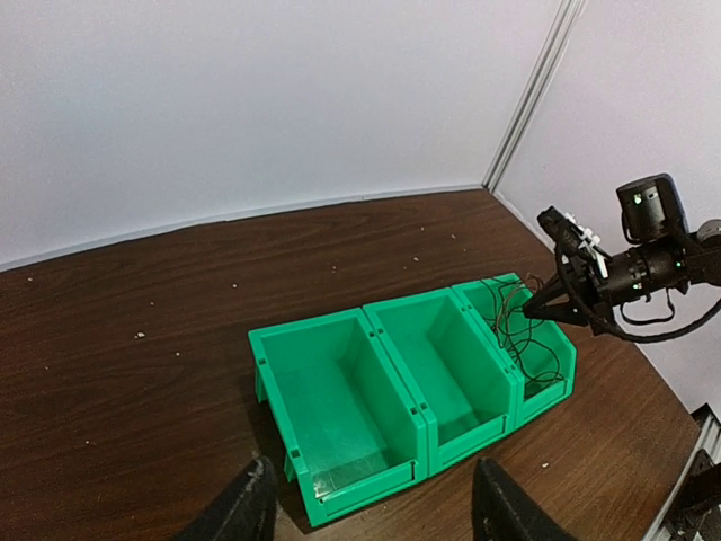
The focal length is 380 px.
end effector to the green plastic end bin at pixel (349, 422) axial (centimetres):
22.3
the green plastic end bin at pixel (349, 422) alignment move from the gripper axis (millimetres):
left: 24 / down: 205
